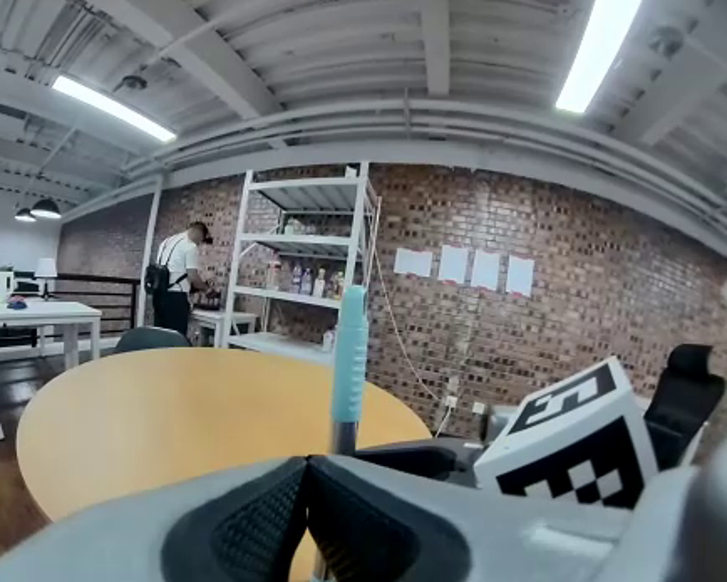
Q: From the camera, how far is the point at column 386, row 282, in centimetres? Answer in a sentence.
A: The range from the camera to the point at column 386, row 282 is 231.8 cm.
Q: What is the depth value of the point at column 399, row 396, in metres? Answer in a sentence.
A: Measured from the camera, the point at column 399, row 396 is 2.198 m away.
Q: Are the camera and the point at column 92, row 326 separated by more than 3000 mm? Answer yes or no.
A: No.
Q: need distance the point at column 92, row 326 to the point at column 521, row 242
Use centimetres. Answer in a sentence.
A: The actual distance between the point at column 92, row 326 and the point at column 521, row 242 is close to 336.0 cm.
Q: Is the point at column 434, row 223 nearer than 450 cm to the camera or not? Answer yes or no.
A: Yes.
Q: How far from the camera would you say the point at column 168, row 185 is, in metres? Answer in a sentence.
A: The point at column 168, row 185 sits 3.019 m from the camera.
